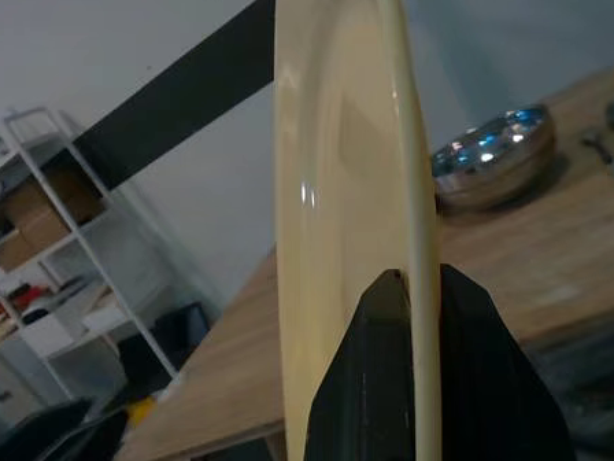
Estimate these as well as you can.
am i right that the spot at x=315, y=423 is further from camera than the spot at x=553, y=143 Nope
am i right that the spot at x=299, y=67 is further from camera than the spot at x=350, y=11 Yep
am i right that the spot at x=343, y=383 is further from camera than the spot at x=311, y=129 Nope
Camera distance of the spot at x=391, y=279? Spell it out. Nine centimetres
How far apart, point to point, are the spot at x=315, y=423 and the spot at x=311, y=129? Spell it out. Fourteen centimetres
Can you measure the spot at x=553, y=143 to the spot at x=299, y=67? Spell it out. Forty-five centimetres
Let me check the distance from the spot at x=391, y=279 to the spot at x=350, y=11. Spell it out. Eight centimetres
